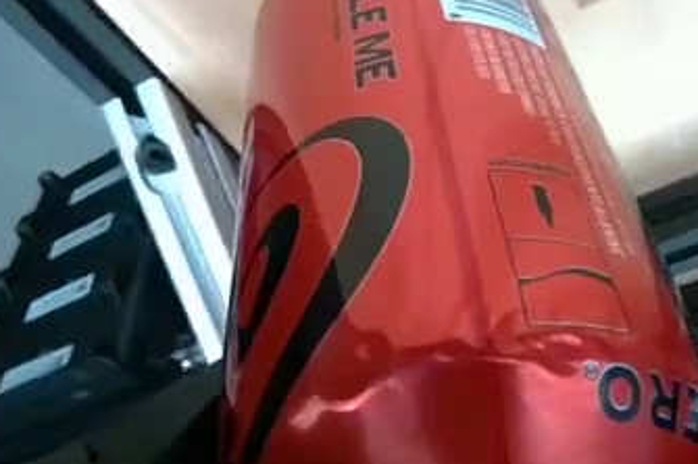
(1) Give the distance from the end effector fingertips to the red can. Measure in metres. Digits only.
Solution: 0.040
